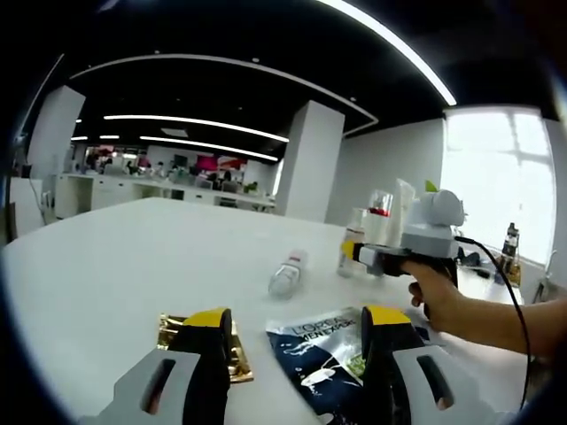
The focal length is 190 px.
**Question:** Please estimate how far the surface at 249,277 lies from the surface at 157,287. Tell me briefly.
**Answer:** About 123 mm.

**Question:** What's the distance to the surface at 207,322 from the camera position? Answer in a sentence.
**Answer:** I'd estimate 82 mm.

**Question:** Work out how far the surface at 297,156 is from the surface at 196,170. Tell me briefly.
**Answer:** ~3102 mm

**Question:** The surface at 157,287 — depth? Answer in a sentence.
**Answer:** I'd say 152 mm.

